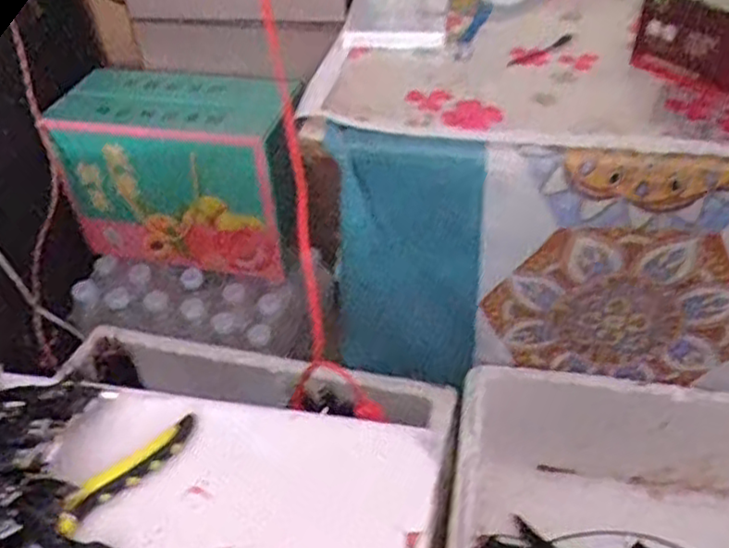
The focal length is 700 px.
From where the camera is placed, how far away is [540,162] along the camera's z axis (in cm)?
68.2

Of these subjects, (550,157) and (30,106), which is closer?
(550,157)

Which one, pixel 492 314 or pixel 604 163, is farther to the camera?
pixel 492 314

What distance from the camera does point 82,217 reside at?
3.337 ft

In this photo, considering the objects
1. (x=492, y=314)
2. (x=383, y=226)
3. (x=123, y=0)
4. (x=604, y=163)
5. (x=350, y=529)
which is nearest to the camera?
(x=350, y=529)

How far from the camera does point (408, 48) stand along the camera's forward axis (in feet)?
2.625

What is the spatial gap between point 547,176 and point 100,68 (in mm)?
660

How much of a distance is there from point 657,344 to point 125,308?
2.261 feet

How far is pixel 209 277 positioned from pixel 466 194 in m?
0.460

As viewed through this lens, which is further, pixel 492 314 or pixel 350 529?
pixel 492 314

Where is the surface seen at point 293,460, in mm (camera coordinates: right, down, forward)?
(-48, 126, 472)

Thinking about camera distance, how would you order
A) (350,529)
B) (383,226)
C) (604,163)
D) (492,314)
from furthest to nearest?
(492,314)
(383,226)
(604,163)
(350,529)

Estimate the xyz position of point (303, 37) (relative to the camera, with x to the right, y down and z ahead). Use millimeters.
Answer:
(-76, -296, 878)

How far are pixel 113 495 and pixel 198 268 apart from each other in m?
0.587

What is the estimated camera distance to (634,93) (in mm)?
725

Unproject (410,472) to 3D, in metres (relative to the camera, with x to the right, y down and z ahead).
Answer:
(0.029, 0.128, 0.451)

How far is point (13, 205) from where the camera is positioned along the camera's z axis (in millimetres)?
902

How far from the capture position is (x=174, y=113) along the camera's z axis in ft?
2.975

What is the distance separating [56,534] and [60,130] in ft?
2.103

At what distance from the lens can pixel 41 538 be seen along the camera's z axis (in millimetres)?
418

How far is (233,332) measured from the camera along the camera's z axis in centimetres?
94.8

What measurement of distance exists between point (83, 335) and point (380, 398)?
1.489 ft

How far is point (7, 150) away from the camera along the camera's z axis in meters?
0.888
